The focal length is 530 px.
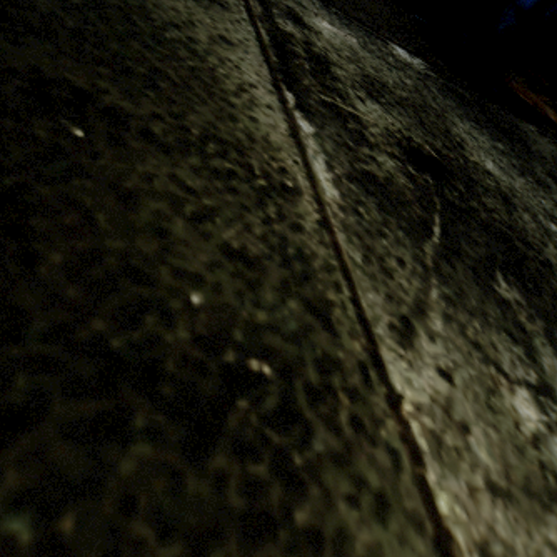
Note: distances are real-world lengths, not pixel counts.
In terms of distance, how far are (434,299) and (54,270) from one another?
147cm

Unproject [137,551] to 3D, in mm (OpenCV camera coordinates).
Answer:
(-252, 480, 978)

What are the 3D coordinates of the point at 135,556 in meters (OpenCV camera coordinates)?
(-0.25, 0.49, 0.97)

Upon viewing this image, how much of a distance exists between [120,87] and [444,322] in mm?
1484

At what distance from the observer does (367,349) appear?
1.71m

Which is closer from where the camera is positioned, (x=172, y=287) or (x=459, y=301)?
(x=172, y=287)

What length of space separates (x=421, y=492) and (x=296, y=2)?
3428mm

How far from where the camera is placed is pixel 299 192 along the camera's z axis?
6.82 ft

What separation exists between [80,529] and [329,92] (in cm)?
258

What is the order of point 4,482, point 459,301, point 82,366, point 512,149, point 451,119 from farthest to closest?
point 512,149
point 451,119
point 459,301
point 82,366
point 4,482

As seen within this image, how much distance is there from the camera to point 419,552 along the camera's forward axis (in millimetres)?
1339

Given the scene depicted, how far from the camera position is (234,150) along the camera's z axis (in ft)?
6.55

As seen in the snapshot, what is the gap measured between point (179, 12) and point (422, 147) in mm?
1636

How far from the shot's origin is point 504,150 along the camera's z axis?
4.36m

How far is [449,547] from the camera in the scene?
4.60ft

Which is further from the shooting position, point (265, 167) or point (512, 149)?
point (512, 149)

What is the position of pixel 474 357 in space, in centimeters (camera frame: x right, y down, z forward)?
(74, 29, 205)

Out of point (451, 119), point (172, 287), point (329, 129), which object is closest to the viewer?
point (172, 287)

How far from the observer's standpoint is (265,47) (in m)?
2.85

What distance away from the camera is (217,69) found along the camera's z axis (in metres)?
2.35

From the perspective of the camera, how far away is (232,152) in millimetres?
1985

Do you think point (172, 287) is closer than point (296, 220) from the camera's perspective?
Yes

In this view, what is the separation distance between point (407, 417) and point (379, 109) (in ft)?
7.26
